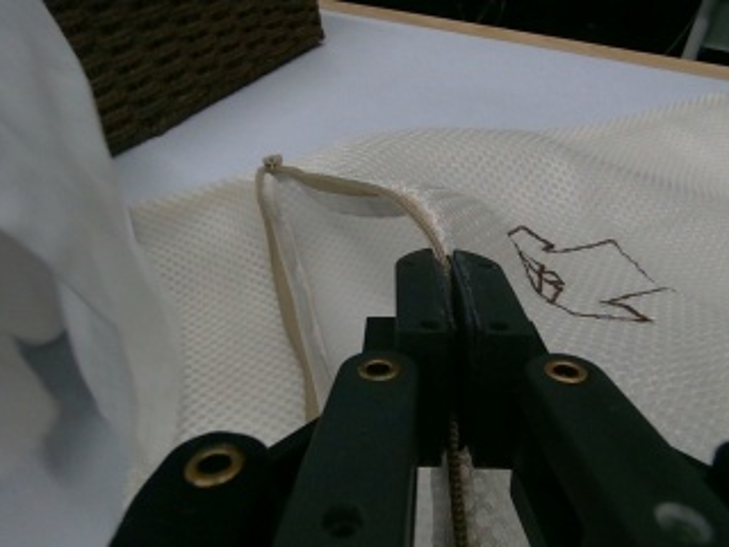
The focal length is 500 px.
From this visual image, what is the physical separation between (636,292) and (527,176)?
80 millimetres

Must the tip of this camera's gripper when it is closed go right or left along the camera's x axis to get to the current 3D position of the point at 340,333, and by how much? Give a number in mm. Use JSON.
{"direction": "left", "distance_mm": 26}

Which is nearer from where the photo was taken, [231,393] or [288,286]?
[231,393]

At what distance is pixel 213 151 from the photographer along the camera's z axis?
0.332 meters

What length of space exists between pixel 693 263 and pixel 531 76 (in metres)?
0.214

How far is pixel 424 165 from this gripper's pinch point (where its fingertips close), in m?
0.145

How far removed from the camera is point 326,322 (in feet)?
0.648

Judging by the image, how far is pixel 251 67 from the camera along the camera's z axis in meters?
0.394

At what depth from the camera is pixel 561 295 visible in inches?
8.23

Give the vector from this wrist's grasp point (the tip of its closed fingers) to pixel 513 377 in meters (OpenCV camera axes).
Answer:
(0.006, 0.010, -0.036)

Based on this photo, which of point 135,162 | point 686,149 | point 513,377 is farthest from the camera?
point 135,162

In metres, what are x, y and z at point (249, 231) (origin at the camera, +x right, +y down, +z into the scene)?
(-0.053, -0.020, 0.235)

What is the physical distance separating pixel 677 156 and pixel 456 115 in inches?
5.55

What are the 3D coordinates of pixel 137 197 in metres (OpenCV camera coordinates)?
(-0.133, -0.045, 0.301)

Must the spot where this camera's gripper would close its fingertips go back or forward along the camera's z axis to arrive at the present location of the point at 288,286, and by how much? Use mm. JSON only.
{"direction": "forward", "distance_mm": 98}

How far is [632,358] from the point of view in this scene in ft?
0.589

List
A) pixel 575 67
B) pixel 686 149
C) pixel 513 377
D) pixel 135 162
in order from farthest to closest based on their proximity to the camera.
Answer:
pixel 575 67 > pixel 135 162 > pixel 686 149 > pixel 513 377

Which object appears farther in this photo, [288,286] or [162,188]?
[162,188]

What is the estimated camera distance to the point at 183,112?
36.1 cm

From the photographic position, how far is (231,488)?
54mm

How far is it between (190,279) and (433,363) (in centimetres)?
17.3

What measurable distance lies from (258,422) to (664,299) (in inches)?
6.76

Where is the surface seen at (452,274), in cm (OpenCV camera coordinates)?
(1.8, 0.0, 10.1)

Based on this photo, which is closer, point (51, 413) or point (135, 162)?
point (51, 413)

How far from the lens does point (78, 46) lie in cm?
29.6

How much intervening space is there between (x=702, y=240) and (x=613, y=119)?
110mm

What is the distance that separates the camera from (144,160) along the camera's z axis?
1.085ft
